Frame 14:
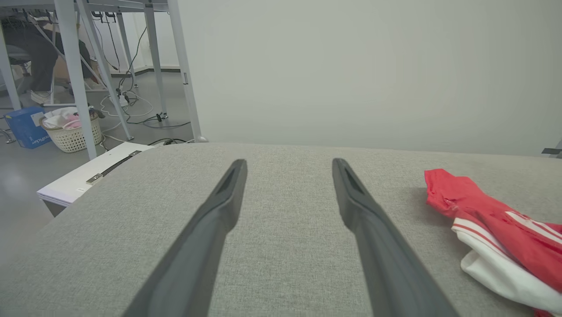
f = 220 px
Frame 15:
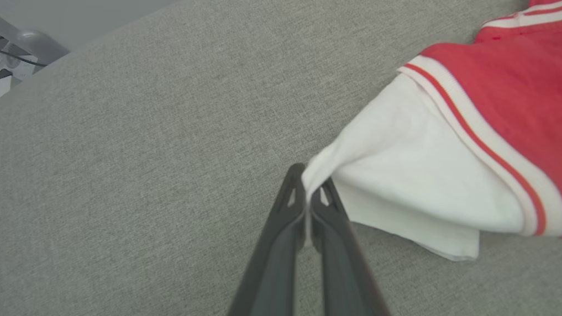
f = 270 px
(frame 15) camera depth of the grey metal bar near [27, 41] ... 43.5 cm.
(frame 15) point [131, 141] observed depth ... 19.8 cm.
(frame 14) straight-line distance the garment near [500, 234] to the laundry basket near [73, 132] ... 154.6 cm.
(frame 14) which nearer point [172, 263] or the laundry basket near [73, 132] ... Point [172, 263].
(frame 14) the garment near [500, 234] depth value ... 21.2 cm.
